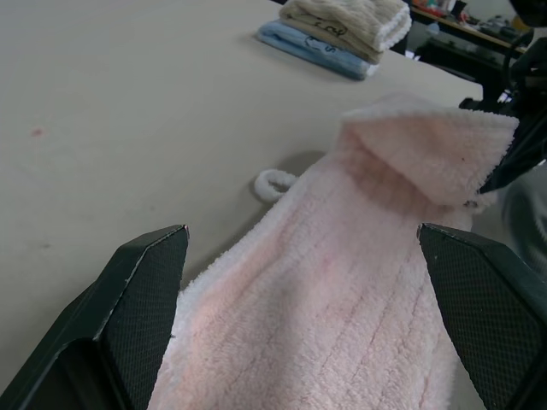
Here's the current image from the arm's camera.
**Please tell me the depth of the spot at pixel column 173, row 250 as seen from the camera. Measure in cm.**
Around 9.2 centimetres.

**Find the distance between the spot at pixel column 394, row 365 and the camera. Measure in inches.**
Approximately 5.4 inches.

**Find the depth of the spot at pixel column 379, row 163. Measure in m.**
The camera is 0.223 metres from the spot at pixel column 379, row 163.

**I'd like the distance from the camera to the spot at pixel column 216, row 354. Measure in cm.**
Close to 12.2 centimetres.

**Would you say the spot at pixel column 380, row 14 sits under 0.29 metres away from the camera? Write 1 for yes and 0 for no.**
0

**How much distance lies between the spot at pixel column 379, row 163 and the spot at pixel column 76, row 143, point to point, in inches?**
About 7.7 inches, straight-line.

